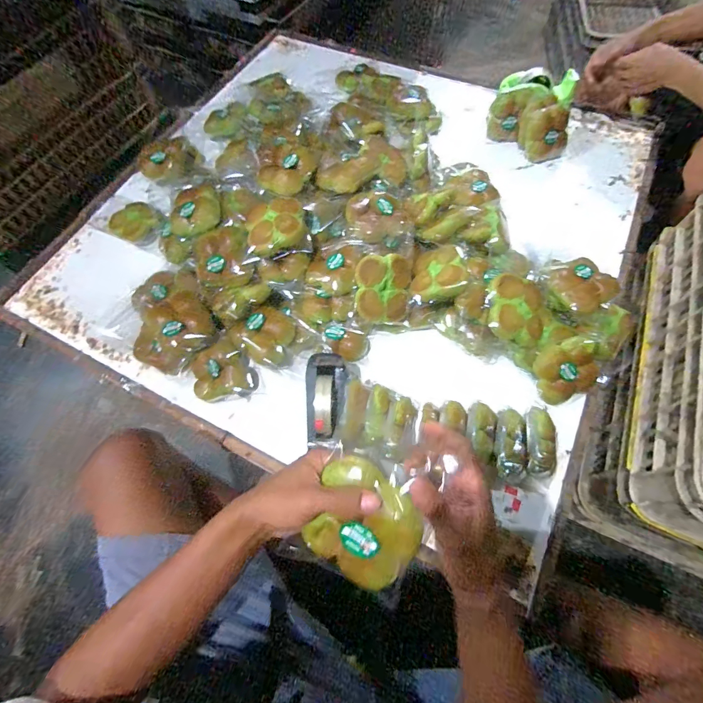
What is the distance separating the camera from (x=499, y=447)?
55.9cm

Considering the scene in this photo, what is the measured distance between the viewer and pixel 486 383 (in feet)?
2.33

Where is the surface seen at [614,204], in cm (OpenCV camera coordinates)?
(62.0, -34.8, 84.6)

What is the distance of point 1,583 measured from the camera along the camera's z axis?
2.547 feet

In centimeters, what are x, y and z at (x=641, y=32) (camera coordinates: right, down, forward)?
(67.6, -74.6, 82.9)

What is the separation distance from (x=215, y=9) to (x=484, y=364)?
1.57 meters

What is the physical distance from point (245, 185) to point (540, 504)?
86.6cm

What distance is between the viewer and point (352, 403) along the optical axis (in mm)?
586

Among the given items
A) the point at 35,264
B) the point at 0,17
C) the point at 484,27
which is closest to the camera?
the point at 0,17

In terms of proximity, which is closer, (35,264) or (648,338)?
(648,338)

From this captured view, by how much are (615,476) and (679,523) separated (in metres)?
0.11

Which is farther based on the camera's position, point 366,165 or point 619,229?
point 619,229

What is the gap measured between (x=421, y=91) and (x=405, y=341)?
2.359 feet

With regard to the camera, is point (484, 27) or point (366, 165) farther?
point (484, 27)

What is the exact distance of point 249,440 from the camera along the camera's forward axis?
698 mm

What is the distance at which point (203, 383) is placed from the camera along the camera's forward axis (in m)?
0.69

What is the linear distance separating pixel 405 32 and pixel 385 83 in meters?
0.65

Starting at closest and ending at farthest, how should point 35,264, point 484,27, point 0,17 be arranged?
point 0,17, point 35,264, point 484,27

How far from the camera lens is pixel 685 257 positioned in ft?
2.14

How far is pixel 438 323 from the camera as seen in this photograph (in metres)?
0.70

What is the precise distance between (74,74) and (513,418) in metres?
1.16

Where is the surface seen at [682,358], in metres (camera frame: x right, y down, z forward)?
(0.511, 0.009, 0.562)

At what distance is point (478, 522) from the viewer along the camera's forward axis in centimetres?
31.9
